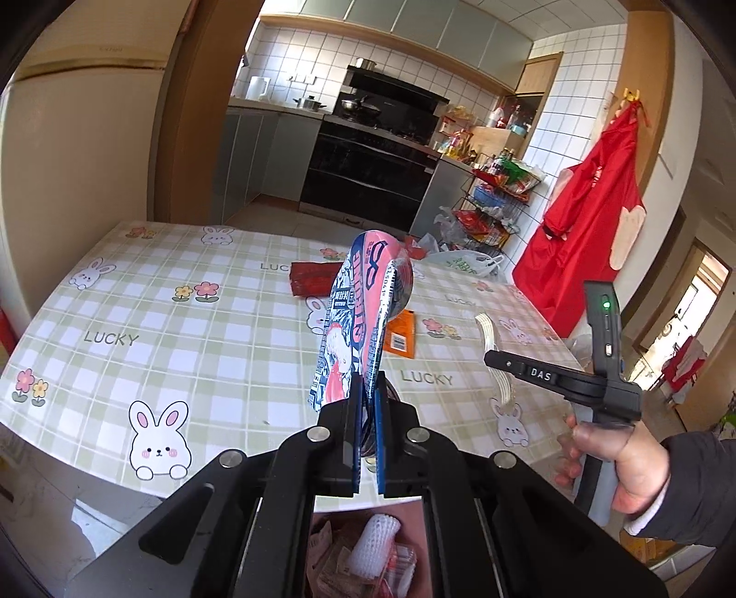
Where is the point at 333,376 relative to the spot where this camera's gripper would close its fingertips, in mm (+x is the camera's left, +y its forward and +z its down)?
(17, 17, 3)

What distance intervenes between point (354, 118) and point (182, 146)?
5.376 feet

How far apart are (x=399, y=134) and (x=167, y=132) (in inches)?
80.96

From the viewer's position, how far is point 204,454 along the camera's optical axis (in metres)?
0.221

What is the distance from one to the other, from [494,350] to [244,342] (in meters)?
0.312

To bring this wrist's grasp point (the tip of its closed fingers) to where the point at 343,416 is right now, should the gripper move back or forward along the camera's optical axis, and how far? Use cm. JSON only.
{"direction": "back", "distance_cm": 4.0}

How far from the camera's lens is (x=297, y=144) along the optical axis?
1.796m

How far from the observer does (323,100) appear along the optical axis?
202.5 centimetres

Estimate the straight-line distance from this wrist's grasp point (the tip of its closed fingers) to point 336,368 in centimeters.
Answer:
2.1

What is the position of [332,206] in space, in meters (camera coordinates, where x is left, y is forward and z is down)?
(0.262, 2.130, -0.780)

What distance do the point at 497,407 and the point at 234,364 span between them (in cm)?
40.1

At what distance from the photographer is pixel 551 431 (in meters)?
0.391

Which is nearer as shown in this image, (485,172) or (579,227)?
(579,227)

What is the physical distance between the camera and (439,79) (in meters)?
1.908

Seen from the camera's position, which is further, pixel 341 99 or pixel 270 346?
pixel 341 99

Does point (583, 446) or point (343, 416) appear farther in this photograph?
point (583, 446)

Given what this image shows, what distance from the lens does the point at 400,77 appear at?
191.1 cm

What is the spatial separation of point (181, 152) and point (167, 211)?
7.30 inches

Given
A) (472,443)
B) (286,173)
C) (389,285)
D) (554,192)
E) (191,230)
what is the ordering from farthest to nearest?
1. (286,173)
2. (554,192)
3. (191,230)
4. (472,443)
5. (389,285)

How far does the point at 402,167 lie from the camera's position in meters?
1.941

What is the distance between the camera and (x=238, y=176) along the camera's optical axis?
4.586 feet

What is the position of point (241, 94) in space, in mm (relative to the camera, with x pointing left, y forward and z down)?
(1109, 1817, -1888)

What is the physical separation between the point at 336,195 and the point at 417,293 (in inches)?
67.25

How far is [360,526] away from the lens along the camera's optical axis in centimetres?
40.1

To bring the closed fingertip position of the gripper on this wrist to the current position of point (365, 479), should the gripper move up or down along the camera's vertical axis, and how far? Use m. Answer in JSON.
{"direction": "down", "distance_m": 0.149}

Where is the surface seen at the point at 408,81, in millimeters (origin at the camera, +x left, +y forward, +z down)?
(-383, 1932, -2009)

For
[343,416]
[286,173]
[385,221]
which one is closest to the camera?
[343,416]
